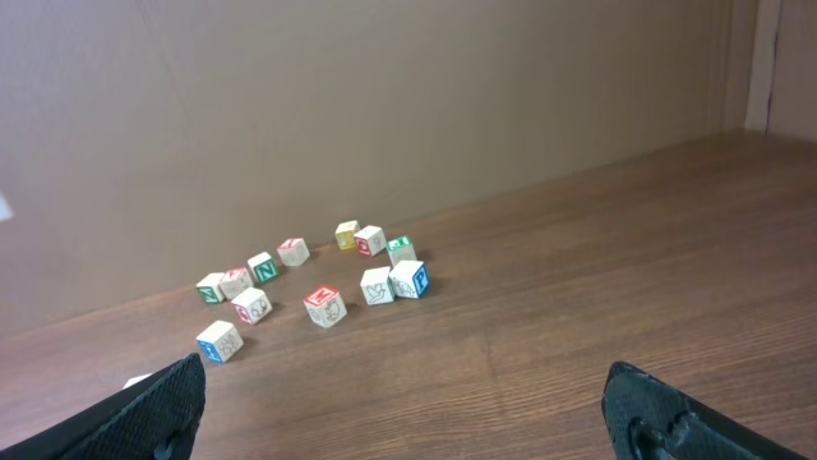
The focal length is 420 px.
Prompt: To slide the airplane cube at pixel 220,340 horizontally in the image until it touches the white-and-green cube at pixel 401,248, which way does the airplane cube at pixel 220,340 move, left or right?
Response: Right.

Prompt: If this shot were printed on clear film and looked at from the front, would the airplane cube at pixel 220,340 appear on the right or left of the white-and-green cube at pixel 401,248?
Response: Left.

